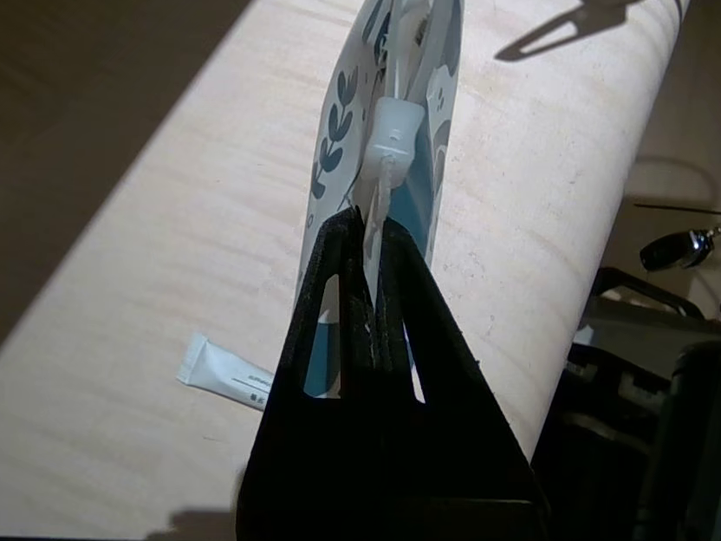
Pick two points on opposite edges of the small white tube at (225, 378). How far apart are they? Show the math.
Real size ≈ 1.6 cm
Edges: (219, 395), (234, 354)
Size in pixels = √((234 - 219)² + (395 - 354)²) = 44 px
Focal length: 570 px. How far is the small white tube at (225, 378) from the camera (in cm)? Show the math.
Depth = focal length × real size / size in pixels = 570 × 1.6 / 44 = 20.7 cm
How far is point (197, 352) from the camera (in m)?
0.217
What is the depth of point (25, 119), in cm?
25.6
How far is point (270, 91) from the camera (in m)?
0.267
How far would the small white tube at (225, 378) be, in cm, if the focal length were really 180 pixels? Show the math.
Depth = focal length × real size / size in pixels = 180 × 1.6 / 44 = 6.5 cm
